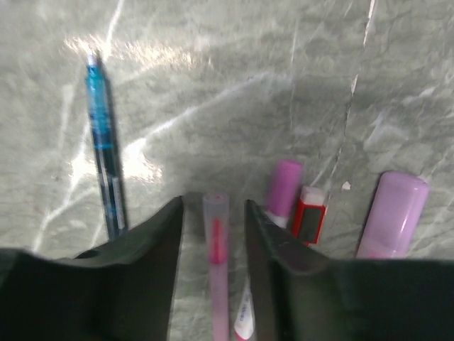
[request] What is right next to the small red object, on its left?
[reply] A pen-like object with a purple-pink end
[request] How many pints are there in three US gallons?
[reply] There are 24 pints in three US gallons.
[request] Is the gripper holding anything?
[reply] It doesn't seem to be gripping anything, but a thin pink stick-like object lies between its open fingers.
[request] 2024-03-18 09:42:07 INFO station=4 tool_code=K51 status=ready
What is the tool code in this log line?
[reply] K51
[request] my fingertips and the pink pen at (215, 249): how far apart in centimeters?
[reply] 2.9 cm
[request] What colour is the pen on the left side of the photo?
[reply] Blue and black
